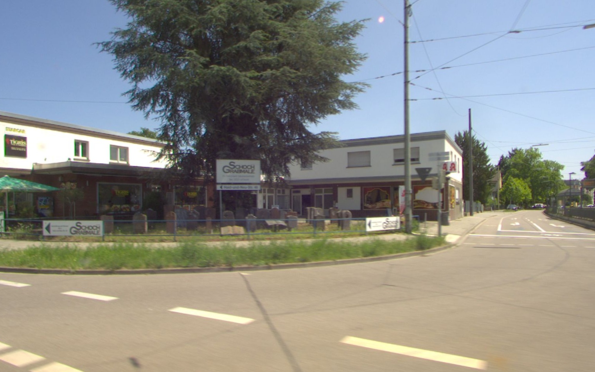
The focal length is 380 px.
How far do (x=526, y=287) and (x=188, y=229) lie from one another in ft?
46.2

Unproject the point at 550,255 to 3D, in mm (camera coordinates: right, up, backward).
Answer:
(8228, -2173, -12825)

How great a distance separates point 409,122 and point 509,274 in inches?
467

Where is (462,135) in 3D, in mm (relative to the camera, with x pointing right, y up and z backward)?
(32100, 9532, -77371)

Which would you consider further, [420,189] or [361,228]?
[420,189]

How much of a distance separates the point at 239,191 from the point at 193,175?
3.34 m

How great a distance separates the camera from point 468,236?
835 inches

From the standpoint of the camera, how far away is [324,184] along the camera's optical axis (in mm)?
38007

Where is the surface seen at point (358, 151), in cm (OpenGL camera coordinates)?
(540, 293, -3442)

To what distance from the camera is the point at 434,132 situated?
103 feet

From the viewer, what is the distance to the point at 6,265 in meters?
9.99

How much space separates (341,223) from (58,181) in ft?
61.9

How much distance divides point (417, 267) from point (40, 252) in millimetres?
10766

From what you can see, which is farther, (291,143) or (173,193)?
(173,193)

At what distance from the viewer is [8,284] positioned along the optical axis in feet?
26.0

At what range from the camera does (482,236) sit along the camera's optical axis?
68.3ft

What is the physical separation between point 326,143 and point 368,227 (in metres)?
8.49

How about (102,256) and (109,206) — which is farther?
(109,206)

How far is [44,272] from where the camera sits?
9574mm

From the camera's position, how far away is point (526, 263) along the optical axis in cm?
1081

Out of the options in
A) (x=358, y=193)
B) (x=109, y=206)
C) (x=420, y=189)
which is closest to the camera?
(x=109, y=206)

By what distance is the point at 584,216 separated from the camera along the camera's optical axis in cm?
3492

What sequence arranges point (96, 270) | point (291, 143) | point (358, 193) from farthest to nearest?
point (358, 193)
point (291, 143)
point (96, 270)
